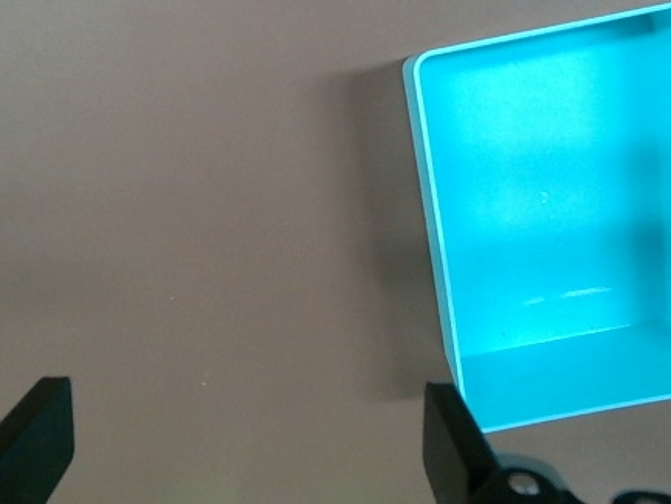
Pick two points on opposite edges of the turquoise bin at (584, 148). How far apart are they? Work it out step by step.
Actual span ≈ 32.9 cm
Edge pixels: (573, 21), (630, 403)
Apparent span = √((630 - 573)² + (403 - 21)²) = 386 px
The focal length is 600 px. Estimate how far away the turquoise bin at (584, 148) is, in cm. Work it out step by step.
Depth = focal length × actual span / apparent span = 600 × 32.9 / 386 = 51.1 cm
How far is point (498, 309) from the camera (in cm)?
58.5
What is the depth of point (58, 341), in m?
0.586
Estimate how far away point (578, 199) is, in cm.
55.9
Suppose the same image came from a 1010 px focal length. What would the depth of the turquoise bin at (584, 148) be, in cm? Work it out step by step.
Depth = focal length × actual span / apparent span = 1010 × 32.9 / 386 = 86.1 cm
